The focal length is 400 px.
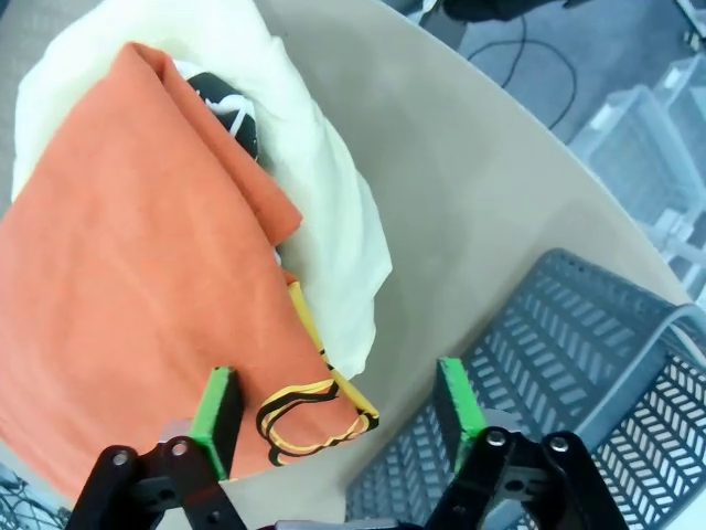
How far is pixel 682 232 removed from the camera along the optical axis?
1.119 metres

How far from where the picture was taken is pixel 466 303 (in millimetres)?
265

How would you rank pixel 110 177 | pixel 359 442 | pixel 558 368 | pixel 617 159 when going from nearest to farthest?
pixel 110 177, pixel 558 368, pixel 359 442, pixel 617 159

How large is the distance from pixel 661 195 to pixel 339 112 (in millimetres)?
1396

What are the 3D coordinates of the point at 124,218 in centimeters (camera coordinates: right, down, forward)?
(-8.3, -2.1, 12.8)

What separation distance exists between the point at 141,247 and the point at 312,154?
75 mm

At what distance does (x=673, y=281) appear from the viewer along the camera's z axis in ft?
0.890

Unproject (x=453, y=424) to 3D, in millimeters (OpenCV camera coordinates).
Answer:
(29, 42, 106)

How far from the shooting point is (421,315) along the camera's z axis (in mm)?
266

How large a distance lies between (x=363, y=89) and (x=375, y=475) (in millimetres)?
276

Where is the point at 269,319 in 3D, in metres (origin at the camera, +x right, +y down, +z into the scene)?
(-0.027, 0.015, 0.130)

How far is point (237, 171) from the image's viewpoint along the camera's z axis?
13.6 cm

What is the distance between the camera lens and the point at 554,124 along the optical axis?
105.8 centimetres

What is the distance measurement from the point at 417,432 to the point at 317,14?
283mm

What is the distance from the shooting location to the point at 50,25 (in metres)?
0.179

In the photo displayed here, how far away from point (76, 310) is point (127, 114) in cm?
8.5

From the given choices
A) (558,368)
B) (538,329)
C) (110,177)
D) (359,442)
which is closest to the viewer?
(110,177)

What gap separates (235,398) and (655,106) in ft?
4.463

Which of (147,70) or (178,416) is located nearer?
(147,70)

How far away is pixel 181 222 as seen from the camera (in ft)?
0.420

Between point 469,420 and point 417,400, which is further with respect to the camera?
point 417,400

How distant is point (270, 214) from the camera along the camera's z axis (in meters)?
0.143

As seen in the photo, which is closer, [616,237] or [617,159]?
[616,237]
